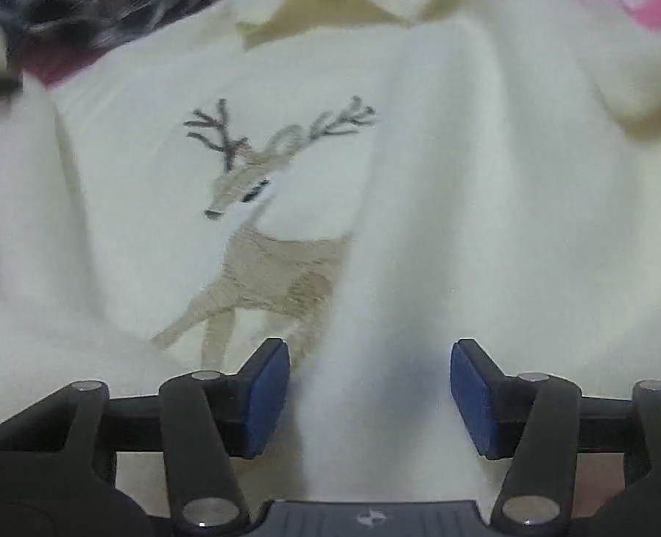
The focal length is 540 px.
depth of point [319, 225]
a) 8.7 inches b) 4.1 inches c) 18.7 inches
a) 8.7 inches
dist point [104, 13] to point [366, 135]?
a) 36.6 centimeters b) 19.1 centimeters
a) 36.6 centimeters
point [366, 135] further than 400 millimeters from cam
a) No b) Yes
a) No
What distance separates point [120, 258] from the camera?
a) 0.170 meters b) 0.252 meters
b) 0.252 meters
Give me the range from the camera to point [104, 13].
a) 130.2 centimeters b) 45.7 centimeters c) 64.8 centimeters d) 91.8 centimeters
b) 45.7 centimeters
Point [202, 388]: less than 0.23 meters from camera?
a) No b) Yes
b) Yes
